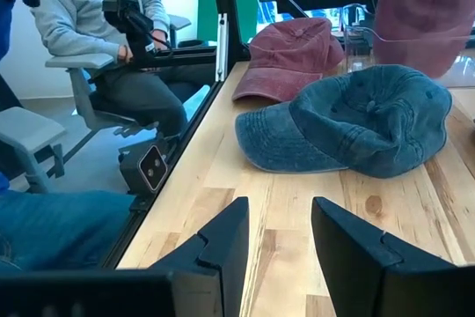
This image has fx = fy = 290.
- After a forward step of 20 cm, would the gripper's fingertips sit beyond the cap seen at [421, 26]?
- No
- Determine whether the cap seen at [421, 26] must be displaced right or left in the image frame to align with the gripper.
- Left
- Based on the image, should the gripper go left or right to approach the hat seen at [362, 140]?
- Right
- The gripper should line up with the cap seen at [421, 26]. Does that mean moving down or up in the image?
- Up
